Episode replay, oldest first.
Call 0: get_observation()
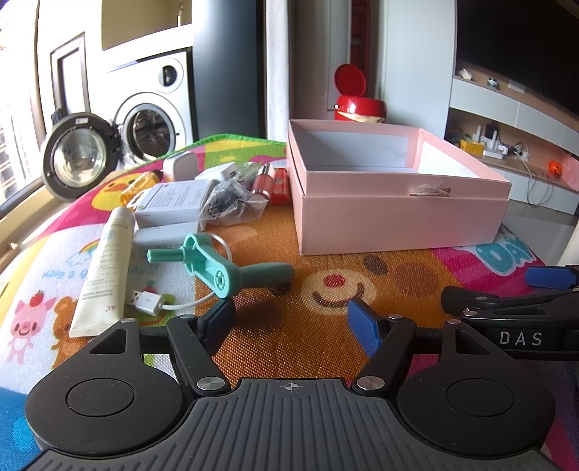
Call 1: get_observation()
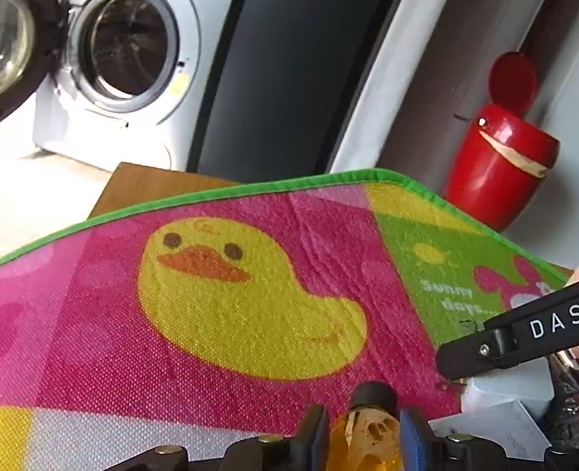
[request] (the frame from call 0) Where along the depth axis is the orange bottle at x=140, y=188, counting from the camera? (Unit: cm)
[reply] Measured from the camera, the orange bottle at x=140, y=188 is 27 cm away.
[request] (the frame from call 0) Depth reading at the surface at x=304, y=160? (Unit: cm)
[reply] The camera is separated from the surface at x=304, y=160 by 36 cm.
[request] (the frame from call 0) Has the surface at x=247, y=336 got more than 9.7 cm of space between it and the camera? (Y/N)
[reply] Y.
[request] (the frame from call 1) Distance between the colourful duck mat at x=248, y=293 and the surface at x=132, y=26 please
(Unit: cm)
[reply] The distance of the colourful duck mat at x=248, y=293 from the surface at x=132, y=26 is about 125 cm.
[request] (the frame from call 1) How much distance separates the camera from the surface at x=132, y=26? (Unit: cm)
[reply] The surface at x=132, y=26 lies at roughly 122 cm from the camera.
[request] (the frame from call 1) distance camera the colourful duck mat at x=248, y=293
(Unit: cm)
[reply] Looking through the camera, the colourful duck mat at x=248, y=293 is about 24 cm away.
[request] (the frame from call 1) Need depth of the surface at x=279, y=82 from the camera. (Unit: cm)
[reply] Relative to the camera, the surface at x=279, y=82 sits at a depth of 114 cm.
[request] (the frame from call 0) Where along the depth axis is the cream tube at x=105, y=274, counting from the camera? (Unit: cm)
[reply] In camera coordinates, the cream tube at x=105, y=274 has a depth of 16 cm.
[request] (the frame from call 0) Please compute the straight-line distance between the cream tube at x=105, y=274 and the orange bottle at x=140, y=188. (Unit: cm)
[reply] Measured in 3D, the distance from the cream tube at x=105, y=274 to the orange bottle at x=140, y=188 is 14 cm.
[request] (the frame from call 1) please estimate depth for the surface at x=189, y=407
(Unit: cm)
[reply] Seen from the camera, the surface at x=189, y=407 lies at a depth of 17 cm.
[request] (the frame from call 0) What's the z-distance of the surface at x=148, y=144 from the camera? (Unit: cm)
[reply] Measured from the camera, the surface at x=148, y=144 is 136 cm away.
